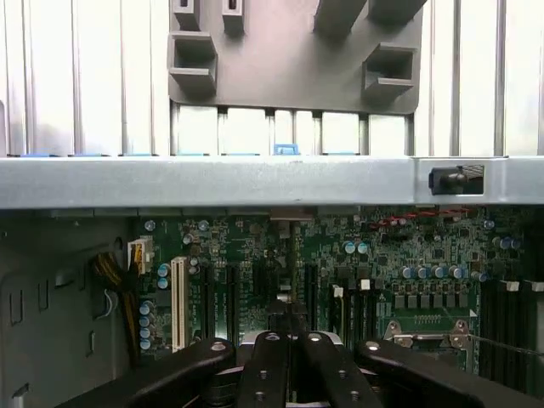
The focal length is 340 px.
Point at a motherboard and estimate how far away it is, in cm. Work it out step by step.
Location: (395, 274)
Endpoints: (139, 289), (481, 289)
Span in the image = 481 - 139 = 342 px
Actual span: about 27.5 cm
Depth = focal length * actual span / span in the image = 340 * 27.5 / 342 = 27.3 cm
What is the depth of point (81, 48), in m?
0.28
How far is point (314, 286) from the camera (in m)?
0.26
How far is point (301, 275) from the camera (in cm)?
26.6
